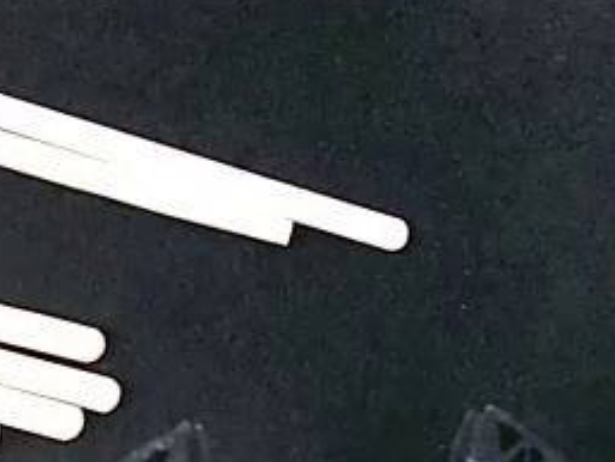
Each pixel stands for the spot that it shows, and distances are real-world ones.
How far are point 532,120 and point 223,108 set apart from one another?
2.19 inches

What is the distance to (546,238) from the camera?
0.192 meters

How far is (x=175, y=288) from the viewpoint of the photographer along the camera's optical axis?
180 mm

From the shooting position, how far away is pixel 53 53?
0.189m

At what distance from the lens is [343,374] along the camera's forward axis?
0.180m

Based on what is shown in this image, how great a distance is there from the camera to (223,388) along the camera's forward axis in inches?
6.92

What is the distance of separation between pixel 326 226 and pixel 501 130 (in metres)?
0.037

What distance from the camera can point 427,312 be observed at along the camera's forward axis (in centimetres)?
18.5

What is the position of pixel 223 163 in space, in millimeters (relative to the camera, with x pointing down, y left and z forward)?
(-11, 14, 188)

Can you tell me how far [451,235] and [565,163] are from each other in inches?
1.02

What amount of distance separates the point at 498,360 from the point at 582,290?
0.020m

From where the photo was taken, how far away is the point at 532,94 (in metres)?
0.200

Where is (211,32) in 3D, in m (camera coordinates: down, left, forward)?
(-0.035, 0.017, 0.195)

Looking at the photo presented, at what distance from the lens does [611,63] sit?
0.205 metres

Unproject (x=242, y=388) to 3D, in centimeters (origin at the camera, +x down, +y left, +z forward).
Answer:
(2.6, 1.1, 17.6)

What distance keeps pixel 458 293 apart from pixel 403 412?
2.3 centimetres

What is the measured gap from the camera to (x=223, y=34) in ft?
0.640
